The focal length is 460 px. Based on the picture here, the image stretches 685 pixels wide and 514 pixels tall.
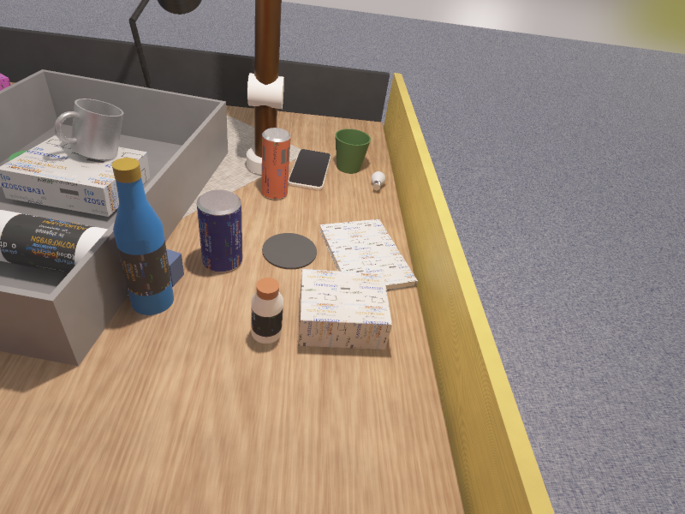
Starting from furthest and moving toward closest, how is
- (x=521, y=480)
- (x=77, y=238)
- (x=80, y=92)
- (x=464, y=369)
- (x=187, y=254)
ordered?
(x=80, y=92), (x=187, y=254), (x=77, y=238), (x=464, y=369), (x=521, y=480)

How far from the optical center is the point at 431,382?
0.646 metres

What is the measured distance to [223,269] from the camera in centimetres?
75.2

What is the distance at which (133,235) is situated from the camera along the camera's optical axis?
58.4cm

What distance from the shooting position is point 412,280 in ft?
2.569

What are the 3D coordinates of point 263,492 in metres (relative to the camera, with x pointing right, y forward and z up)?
(-0.087, 0.508, -0.257)

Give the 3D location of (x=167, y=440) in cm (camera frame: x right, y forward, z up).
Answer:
(-20.3, 53.8, -21.3)

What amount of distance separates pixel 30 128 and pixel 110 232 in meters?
0.549

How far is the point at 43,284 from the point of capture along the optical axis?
0.689 meters

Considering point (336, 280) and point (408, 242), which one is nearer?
point (336, 280)

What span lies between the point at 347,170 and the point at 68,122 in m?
0.640

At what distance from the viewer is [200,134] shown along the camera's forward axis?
0.872 metres

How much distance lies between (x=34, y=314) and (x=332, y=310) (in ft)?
1.186

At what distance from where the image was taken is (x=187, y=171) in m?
0.842

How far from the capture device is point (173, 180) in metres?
0.785

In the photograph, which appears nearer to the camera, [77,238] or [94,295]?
[94,295]

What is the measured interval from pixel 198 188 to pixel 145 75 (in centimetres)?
31.0
